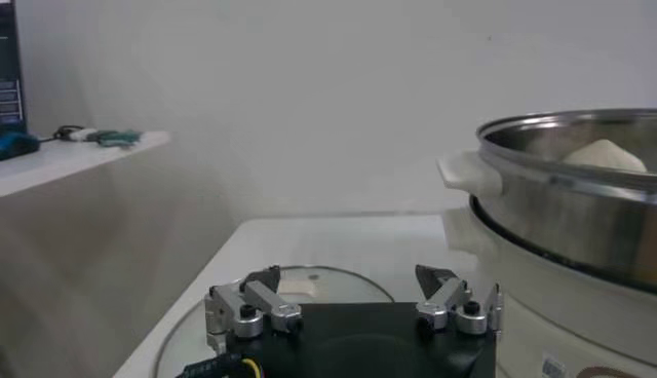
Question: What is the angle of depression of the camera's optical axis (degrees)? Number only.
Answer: 19

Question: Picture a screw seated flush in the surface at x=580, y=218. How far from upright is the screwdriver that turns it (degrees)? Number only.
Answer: 89

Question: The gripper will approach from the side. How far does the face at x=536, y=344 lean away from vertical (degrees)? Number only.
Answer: 1

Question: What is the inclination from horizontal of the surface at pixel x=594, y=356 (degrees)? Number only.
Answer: 78

